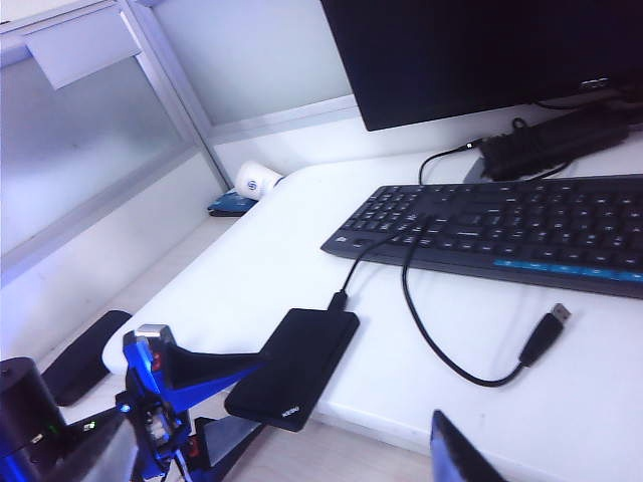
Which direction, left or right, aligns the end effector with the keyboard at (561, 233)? Right.
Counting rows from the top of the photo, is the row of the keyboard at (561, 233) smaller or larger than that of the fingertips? Smaller.
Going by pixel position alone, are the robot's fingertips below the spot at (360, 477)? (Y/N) N.
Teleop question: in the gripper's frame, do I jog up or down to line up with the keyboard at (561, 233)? Down.
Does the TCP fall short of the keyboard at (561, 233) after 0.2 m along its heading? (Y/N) Y.
